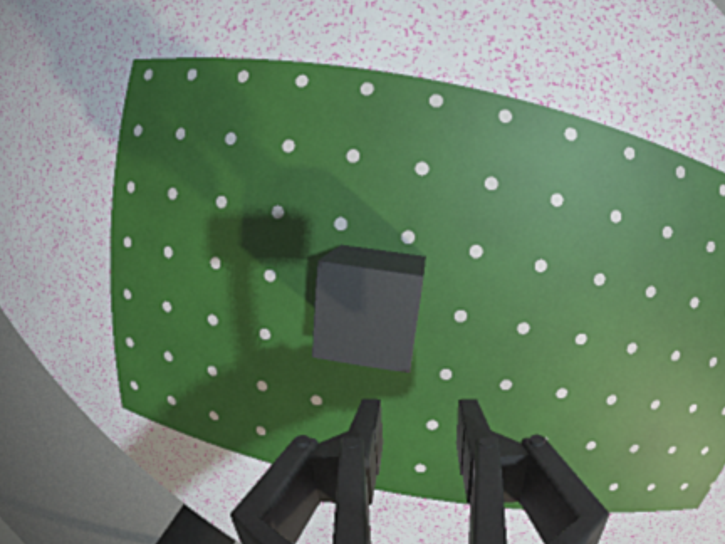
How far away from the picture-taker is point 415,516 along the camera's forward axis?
25.4 cm

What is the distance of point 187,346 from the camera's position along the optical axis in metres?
0.25

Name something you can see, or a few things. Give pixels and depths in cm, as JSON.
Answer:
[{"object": "block", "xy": [368, 308], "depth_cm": 17.5}]

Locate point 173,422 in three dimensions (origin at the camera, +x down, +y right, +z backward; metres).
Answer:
(0.112, -0.147, -0.271)

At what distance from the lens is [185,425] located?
0.884 ft

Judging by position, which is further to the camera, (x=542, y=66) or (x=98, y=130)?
(x=98, y=130)

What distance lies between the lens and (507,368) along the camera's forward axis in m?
0.22

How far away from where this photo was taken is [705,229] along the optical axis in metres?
0.18

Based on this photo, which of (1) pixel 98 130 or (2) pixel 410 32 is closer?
(2) pixel 410 32

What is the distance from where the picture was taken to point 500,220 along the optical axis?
0.657ft

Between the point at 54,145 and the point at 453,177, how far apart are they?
0.971ft

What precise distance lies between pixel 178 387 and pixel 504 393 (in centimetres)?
22.0

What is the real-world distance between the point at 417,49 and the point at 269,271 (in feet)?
0.48

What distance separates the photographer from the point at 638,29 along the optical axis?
0.16 m

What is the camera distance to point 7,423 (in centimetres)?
172.8

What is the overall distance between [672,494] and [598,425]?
0.395 feet

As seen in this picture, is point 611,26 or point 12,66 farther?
point 12,66

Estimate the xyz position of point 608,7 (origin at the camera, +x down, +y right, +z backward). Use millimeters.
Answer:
(-151, 132, -161)
